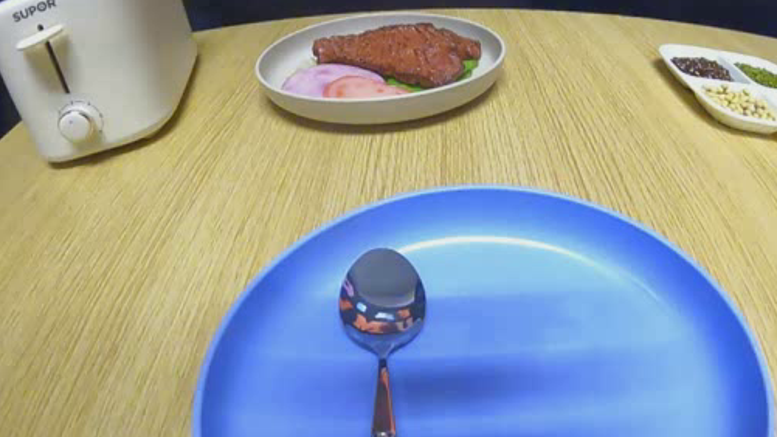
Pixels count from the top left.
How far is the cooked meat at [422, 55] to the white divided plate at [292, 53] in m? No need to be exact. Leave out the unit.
0.13

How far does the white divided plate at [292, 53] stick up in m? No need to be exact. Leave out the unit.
0.03

